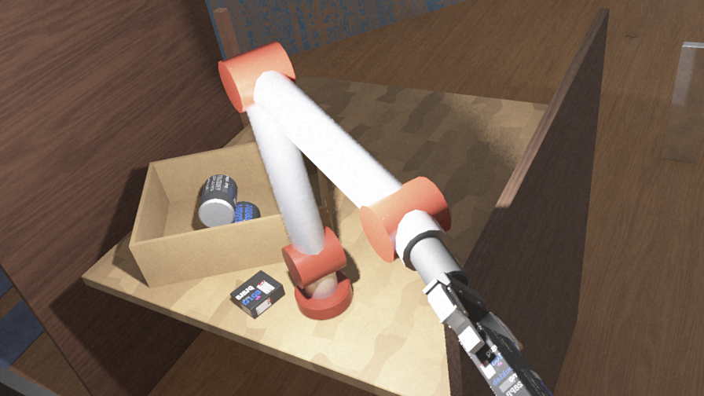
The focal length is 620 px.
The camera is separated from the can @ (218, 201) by 1.3 m.
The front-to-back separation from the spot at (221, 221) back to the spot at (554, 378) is 0.5 m.
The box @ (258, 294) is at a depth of 1.2 m.
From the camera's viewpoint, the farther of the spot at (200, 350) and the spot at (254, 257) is the spot at (200, 350).
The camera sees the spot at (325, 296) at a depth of 1.2 m.
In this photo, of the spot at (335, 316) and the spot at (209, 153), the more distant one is the spot at (209, 153).
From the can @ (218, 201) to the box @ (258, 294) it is 0.2 m.
